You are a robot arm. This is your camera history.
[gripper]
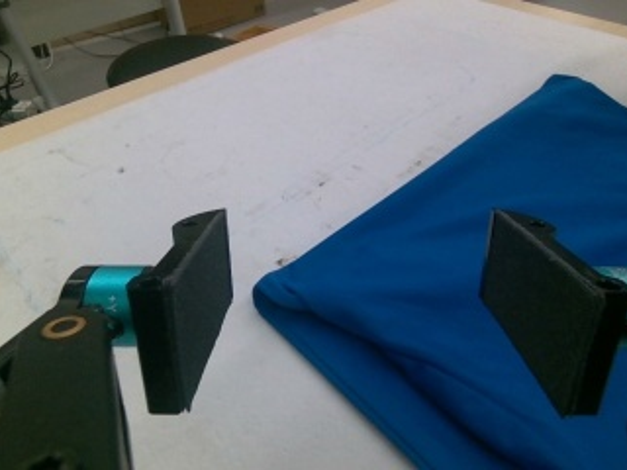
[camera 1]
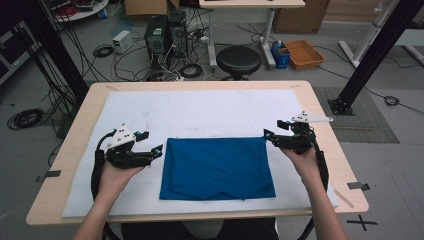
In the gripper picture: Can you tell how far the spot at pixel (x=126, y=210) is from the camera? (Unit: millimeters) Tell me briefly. Somewhere near 288 millimetres.
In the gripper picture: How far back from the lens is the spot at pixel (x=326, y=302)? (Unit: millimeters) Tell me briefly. 224 millimetres.
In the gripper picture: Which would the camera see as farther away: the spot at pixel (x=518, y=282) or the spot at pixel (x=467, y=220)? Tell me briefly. the spot at pixel (x=467, y=220)
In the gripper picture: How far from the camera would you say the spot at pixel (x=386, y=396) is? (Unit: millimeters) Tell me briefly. The camera is 192 millimetres from the spot at pixel (x=386, y=396).
